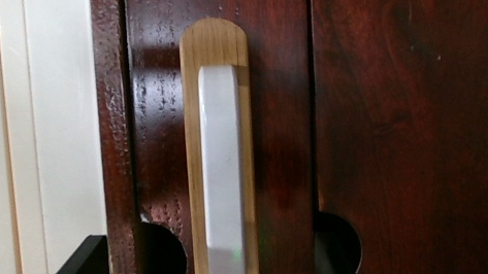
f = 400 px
**How much should the hand move in the plane at right angles to the fingers to point right at the pale wood strip? (Unit: cm)**
Right 0.2 centimeters; up 6.9 centimeters.

**Current distance from fingertips to the white bar handle? (Unit: cm)**
2.1 centimeters.

**What's the range from the camera to the pale wood strip? (Unit: cm)**
17.2 centimeters.

